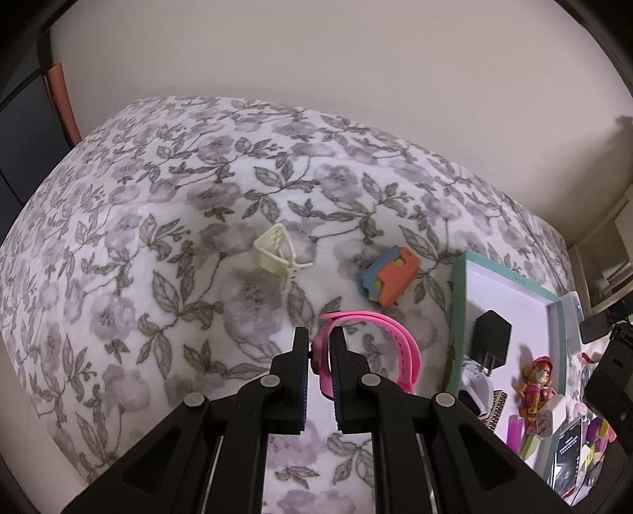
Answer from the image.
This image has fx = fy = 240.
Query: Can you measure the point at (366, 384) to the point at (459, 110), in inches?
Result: 19.0 inches
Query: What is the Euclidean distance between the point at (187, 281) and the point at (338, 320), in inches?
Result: 6.9 inches
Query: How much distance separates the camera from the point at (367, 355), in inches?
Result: 8.3 inches
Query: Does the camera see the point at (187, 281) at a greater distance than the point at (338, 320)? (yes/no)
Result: yes
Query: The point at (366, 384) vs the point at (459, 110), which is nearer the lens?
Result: the point at (366, 384)
